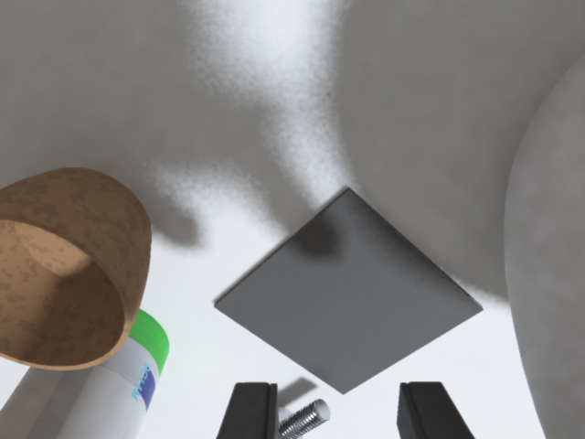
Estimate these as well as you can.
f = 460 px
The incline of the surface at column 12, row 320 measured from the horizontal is 84 deg.
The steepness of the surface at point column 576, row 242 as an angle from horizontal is 84 deg.
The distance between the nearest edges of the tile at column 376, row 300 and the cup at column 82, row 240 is 0.031 m.
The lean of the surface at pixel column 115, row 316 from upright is 8 deg.
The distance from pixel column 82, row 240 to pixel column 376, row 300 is 0.106 m.
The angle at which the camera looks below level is 58 deg.
